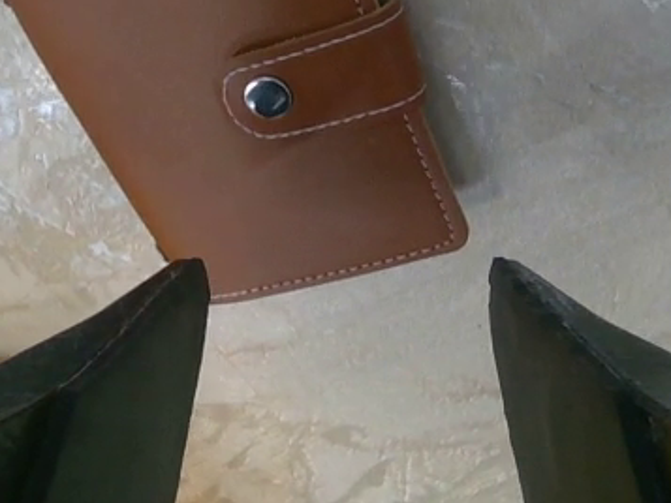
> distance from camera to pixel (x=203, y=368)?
24.2cm
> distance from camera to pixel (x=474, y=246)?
18.7cm
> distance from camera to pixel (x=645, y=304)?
18.7cm
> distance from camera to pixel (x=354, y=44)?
13.9cm
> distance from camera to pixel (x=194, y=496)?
29.2cm
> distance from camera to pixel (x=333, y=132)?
15.4cm
